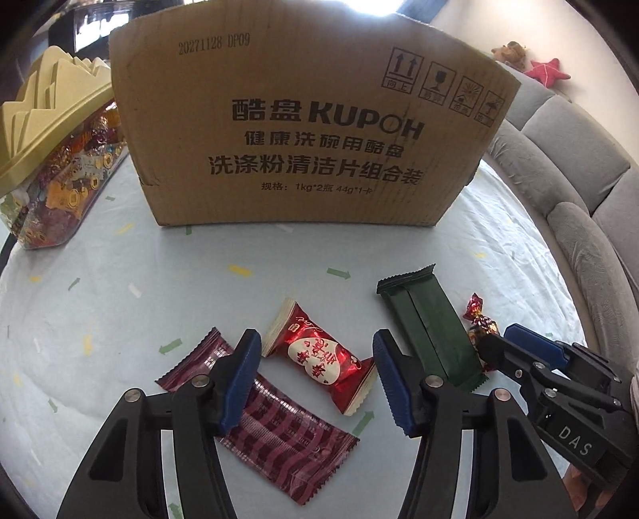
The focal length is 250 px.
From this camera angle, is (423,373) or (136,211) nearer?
(423,373)

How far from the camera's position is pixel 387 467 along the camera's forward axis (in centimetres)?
9.5

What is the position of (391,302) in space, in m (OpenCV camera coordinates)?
(0.045, 0.018, 0.141)

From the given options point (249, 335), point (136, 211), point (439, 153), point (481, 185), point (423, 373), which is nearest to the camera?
point (423, 373)

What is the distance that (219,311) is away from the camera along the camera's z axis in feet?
0.434

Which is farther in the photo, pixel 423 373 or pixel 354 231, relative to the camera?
pixel 354 231

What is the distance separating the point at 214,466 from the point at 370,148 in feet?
0.507

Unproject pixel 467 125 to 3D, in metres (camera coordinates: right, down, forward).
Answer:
(0.090, -0.087, 0.107)

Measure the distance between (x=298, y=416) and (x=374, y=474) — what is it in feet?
0.175

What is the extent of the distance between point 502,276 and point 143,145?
29.2 cm

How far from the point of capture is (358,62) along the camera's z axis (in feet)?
0.260

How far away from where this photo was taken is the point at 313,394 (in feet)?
0.377

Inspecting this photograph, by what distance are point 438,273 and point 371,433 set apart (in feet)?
0.404

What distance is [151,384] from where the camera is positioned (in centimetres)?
10.1

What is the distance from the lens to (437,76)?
0.269ft

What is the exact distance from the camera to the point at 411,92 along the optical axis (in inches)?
3.62

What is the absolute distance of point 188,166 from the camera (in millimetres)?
117

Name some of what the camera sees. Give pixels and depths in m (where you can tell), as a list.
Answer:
- cardboard box (312,124): 0.108 m
- maroon striped wrapper (260,419): 0.098 m
- red pillow snack (320,355): 0.109 m
- dark green bar (431,327): 0.134 m
- yellow lid (41,109)
